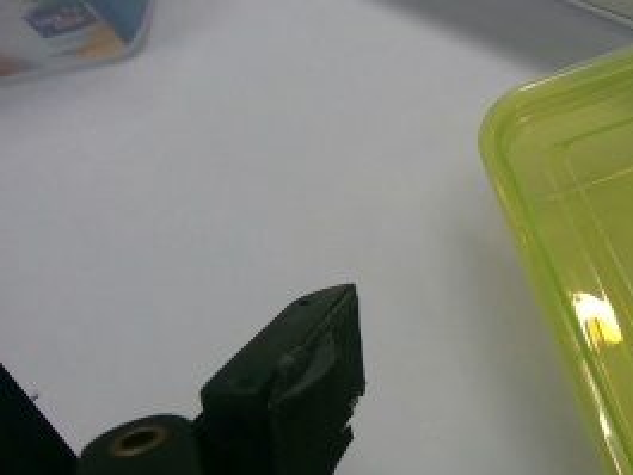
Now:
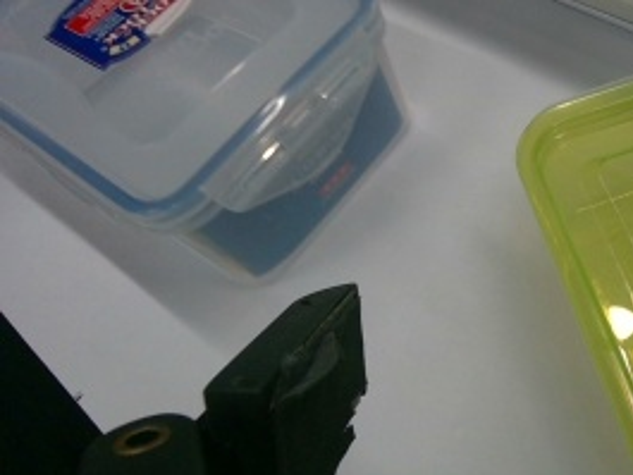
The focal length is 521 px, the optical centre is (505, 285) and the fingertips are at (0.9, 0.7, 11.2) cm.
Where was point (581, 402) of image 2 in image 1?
[547, 392]
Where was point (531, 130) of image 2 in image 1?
[493, 113]
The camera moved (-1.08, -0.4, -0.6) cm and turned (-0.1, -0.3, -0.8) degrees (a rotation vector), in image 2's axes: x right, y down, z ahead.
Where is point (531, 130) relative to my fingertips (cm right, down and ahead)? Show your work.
Match in image 1: (493, 113)
Lens distortion: small
Without the rotation = (493, 113) rotated by (0.1, 0.3, 0.8) degrees = (498, 112)
Parallax in x = 498 - 531 = -33 px
Pixels from centre = 498 - 505 = -7 px
Depth = (focal length * move right - pixels from centre * move ahead) / parallax = (521 * (-1.08) - (-7) * (-0.6)) / (-33) = (-562.68 - 4.2) / (-33) = -566.88 / (-33) = 17.2 cm
Right of the camera = (x - centre x) * depth / focal length = (531 - 505) * 17.2 / 521 = 0.9 cm
Down from the camera = (y - centre y) * depth / focal length = (130 - 285) * 17.2 / 521 = -5.1 cm
Offset = (right, down, depth) - fingertips = (0.9, -5.1, 17.2) - (0.9, 0.7, 11.2) = (0.0, -5.8, 6.0) cm
Between the fingers? no
